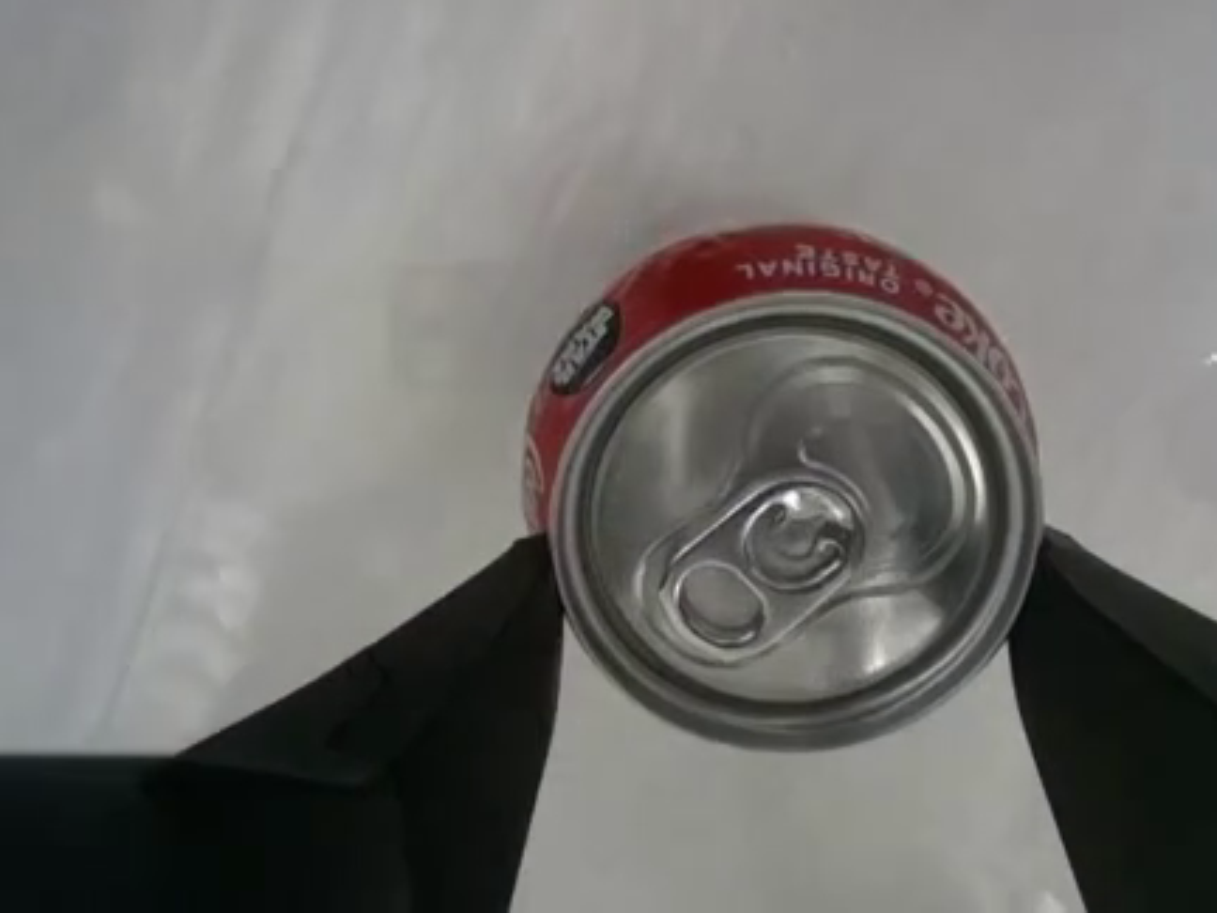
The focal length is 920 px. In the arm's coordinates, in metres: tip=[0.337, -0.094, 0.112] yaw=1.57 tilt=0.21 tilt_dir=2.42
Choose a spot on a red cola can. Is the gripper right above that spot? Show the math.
Red cola can: at (790, 474)
Going straight down, the gripper lands at: (762, 575)
Offset right in the image ~ -0.001 m
Offset up in the image ~ 0.016 m
Image right, in the arm's axes = (cos(yaw), sin(yaw)) = (cos(1.57), sin(1.57)) = (0.001, 1.000)
Image up, in the arm's axes = (-sin(yaw), cos(yaw)) = (-1.000, 0.001)
Move = offset right * image right + offset up * image up = -0.001 * (0.001, 1.000) + 0.016 * (-1.000, 0.001) = (-0.016, -0.001) m
Goal = tip + move = (0.337, -0.094) + (-0.016, -0.001) = (0.321, -0.095) m
Distance to move = sqrt((-0.016)**2 + (-0.001)**2) = 0.016 m
Lined up (within 0.02 m)? 0.016 < 0.02, so yes
